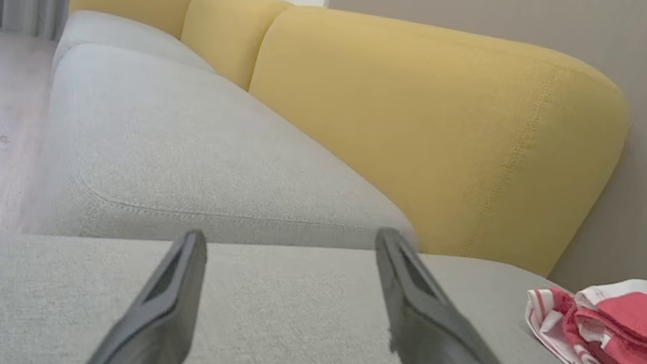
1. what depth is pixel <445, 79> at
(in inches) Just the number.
32.4
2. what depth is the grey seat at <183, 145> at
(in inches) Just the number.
23.9
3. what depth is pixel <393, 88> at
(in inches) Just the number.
36.6
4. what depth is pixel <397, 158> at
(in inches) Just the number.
34.6
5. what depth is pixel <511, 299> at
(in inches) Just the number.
18.3
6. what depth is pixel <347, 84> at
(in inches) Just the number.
42.1
